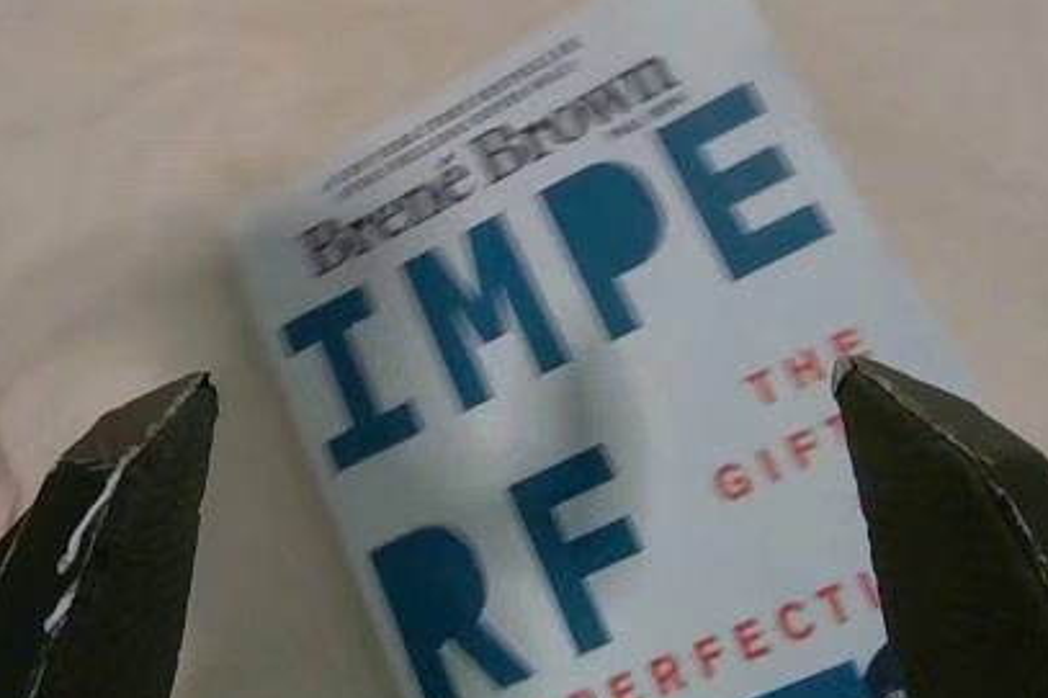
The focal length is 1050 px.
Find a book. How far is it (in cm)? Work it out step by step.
Pixel: (562, 307)
Edge pixels: (359, 581), (952, 350)
Apparent span = √((952 - 359)² + (581 - 350)²) = 636 px
True span ≈ 14.1 cm
Distance = focal length · true span / apparent span = 1050 · 14.1 / 636 = 23.3 cm
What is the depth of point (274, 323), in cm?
25.8
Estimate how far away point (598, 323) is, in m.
0.241
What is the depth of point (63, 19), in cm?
28.8
